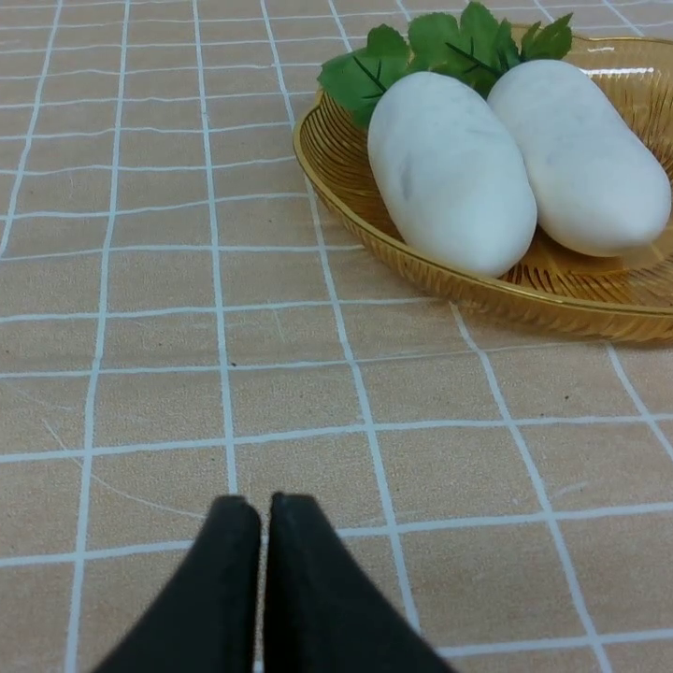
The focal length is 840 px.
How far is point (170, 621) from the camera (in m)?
0.08
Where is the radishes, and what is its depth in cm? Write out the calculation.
Position in the image: (451, 173)
Edge pixels: (385, 204), (518, 148)
Span in the image = √((518 - 385)² + (204 - 148)²) = 144 px
Actual span ≈ 5.5 cm
Distance = focal length × actual span / span in the image = 840 × 5.5 / 144 = 32.1 cm
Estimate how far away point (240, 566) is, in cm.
9.3
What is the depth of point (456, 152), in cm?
32.8
